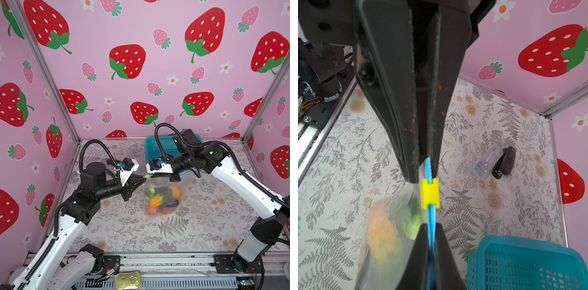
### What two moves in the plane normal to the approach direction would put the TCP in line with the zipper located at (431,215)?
Right by 0 cm, up by 2 cm

